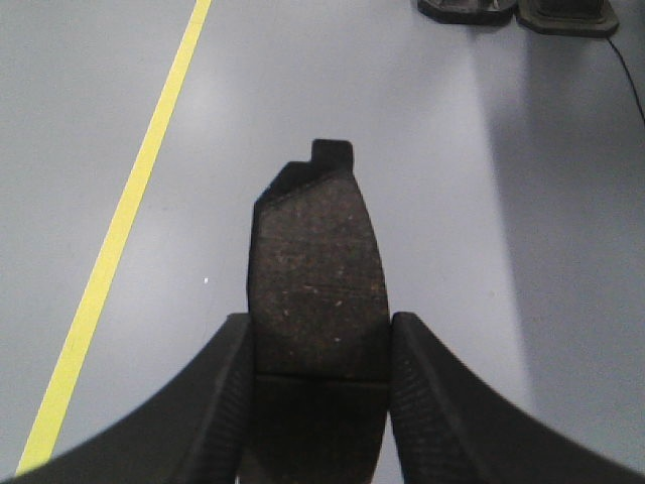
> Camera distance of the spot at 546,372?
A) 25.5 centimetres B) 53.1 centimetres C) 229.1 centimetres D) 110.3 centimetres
D
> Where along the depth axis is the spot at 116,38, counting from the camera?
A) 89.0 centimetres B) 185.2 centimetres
B
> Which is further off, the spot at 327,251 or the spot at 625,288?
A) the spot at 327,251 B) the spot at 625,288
B
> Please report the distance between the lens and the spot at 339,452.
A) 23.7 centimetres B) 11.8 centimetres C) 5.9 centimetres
B
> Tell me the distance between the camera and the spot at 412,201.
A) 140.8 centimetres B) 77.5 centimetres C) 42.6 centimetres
A
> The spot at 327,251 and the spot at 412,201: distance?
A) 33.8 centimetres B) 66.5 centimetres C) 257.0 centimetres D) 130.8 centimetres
D
